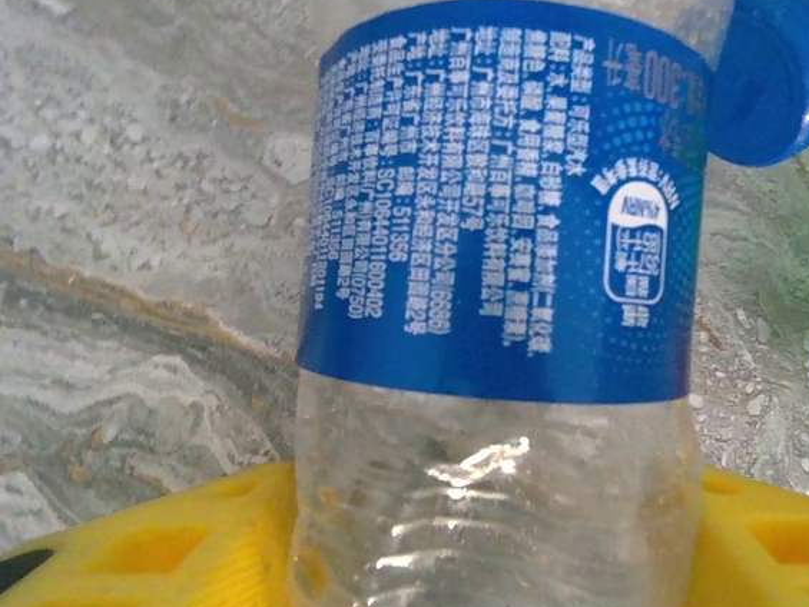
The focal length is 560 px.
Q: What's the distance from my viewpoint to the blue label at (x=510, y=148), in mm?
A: Approximately 58 mm.
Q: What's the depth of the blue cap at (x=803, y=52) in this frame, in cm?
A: 8.6 cm or so.
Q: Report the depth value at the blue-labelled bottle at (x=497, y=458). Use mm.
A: Looks like 57 mm.
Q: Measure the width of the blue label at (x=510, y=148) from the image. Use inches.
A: Just about 1.9 in.
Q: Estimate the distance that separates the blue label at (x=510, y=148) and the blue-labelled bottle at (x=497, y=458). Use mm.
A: Around 32 mm, point to point.
